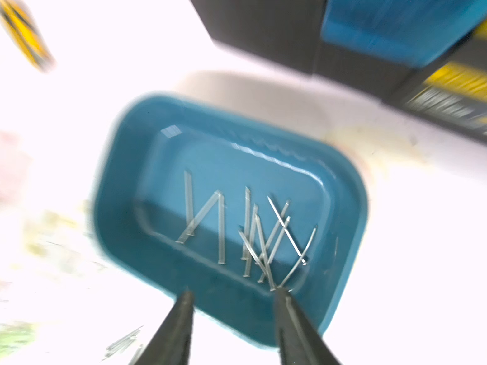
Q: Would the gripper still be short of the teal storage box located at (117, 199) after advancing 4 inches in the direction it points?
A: Yep
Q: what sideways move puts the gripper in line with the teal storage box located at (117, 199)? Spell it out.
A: Left by five inches
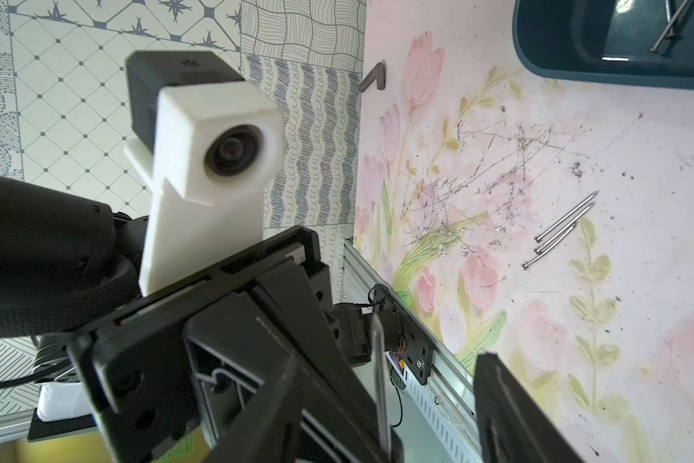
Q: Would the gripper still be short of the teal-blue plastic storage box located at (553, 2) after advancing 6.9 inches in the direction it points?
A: Yep
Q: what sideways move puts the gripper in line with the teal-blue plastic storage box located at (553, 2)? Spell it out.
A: Right by six inches
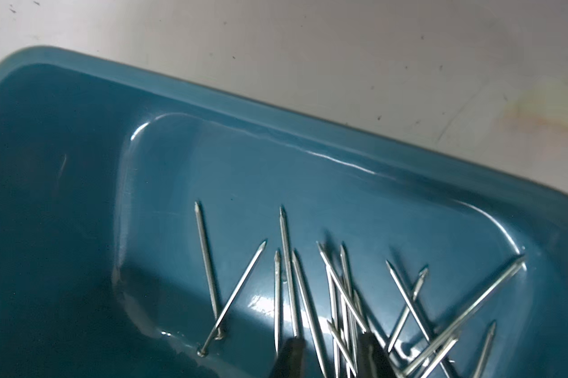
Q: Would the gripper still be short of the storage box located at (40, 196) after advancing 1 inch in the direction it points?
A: Yep
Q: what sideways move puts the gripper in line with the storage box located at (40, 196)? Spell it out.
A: Left by five inches
